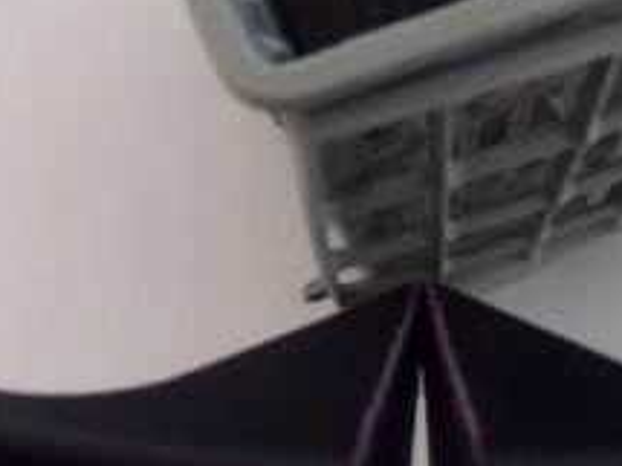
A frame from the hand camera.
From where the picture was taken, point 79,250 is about 0.18 m away.
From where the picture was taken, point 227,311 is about 0.17 m away.
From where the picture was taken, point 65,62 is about 0.21 m away.
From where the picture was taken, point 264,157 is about 0.18 m away.
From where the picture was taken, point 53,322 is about 0.18 m away.
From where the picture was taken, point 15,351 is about 0.18 m away.
